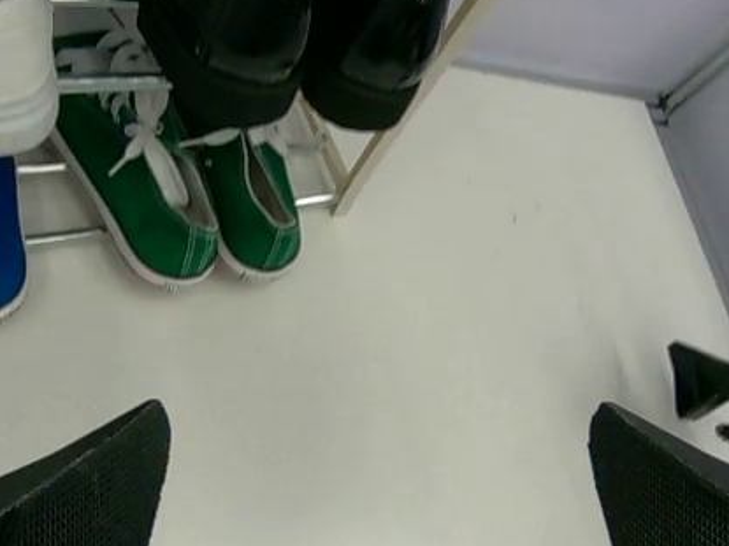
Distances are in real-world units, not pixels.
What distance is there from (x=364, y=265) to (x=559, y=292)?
0.736ft

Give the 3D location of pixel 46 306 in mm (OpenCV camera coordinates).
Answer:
(-227, 24, 499)

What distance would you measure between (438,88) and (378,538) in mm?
496

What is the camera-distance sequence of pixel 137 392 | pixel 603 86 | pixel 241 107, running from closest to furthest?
pixel 241 107 < pixel 137 392 < pixel 603 86

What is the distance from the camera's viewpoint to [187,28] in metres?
0.375

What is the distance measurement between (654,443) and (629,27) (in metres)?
0.864

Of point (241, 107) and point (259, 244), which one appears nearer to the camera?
point (241, 107)

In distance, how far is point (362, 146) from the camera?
0.695 m

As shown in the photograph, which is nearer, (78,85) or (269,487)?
(78,85)

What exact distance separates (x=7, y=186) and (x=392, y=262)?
1.058ft

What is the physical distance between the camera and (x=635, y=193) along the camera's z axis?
0.852m

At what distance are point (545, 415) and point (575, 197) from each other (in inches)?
11.19

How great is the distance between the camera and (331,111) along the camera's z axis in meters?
0.430

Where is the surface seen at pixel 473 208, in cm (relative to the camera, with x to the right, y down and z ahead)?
(11.4, -6.7, 72.4)

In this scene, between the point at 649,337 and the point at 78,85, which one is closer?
the point at 78,85

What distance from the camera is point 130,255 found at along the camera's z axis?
1.633ft

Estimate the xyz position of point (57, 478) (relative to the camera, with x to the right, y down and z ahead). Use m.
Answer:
(-0.044, 0.029, 0.098)

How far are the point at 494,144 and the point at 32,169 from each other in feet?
1.547

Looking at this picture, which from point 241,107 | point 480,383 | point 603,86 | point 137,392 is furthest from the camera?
point 603,86

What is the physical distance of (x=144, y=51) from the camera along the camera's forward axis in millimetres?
518

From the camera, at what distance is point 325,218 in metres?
0.638

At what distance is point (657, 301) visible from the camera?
0.778m

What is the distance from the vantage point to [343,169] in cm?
63.3
